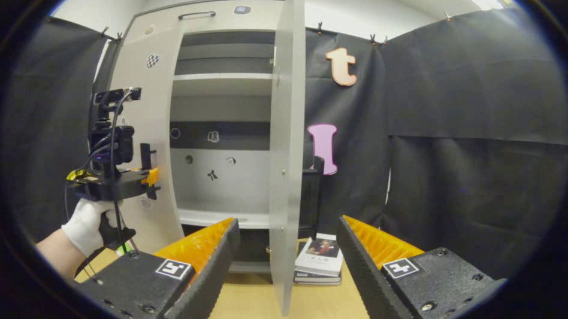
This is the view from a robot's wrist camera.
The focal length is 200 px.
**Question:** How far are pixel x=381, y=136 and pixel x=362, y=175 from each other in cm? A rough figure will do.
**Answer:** Estimated: 28 centimetres.

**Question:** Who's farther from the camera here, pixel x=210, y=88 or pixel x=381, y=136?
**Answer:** It would be pixel x=381, y=136.

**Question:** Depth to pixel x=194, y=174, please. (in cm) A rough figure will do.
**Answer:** 75 centimetres or so.

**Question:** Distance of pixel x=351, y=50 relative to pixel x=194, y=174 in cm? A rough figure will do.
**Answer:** Estimated: 118 centimetres.

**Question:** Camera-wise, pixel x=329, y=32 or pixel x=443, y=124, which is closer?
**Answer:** Pixel x=443, y=124 is nearer.

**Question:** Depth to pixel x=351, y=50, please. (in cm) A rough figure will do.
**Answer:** Depth: 96 centimetres.

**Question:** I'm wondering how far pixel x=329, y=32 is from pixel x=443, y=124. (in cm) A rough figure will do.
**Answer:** Just about 91 centimetres.

